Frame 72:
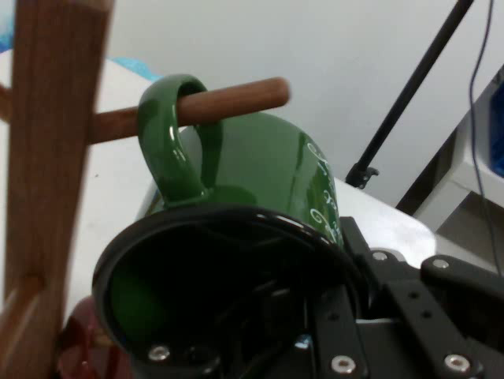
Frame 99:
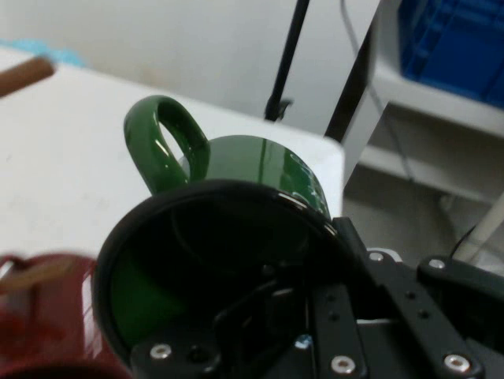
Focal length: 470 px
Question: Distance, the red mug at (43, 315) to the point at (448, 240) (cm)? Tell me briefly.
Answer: Close to 130.7 cm.

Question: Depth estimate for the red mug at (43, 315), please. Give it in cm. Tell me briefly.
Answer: It's roughly 29.0 cm from the lens.

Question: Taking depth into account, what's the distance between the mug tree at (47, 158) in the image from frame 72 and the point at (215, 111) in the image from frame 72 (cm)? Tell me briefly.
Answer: It's about 5.6 cm.

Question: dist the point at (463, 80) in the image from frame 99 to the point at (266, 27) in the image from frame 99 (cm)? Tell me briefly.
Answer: roughly 43.1 cm

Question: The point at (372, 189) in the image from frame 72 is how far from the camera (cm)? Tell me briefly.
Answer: Estimated at 110.0 cm.

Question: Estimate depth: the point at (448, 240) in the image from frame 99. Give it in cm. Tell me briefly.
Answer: Around 139.4 cm.

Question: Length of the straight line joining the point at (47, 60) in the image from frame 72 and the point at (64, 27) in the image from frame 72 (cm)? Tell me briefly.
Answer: Straight line: 1.1 cm.

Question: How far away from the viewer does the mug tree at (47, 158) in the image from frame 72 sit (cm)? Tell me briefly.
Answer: The mug tree at (47, 158) in the image from frame 72 sits about 15.5 cm away.

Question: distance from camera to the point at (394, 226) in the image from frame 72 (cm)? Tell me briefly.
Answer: About 58.7 cm.

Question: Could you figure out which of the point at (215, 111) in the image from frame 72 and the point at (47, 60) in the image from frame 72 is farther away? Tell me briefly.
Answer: The point at (215, 111) in the image from frame 72 is farther.

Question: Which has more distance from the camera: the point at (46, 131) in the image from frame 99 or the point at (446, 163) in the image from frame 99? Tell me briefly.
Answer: Farther: the point at (446, 163) in the image from frame 99

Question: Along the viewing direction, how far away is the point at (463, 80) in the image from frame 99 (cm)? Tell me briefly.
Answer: 101.2 cm or so.

